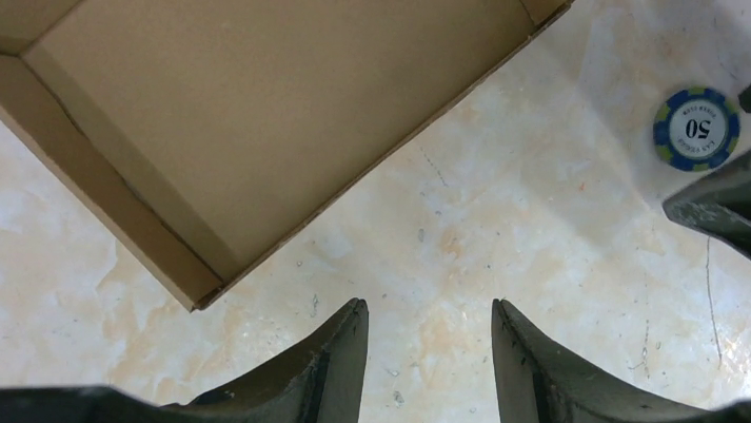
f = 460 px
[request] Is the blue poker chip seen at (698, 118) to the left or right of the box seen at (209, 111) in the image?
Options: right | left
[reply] right
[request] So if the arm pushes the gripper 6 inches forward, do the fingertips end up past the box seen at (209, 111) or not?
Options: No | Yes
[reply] Yes
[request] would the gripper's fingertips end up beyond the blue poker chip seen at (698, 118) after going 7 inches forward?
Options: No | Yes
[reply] Yes
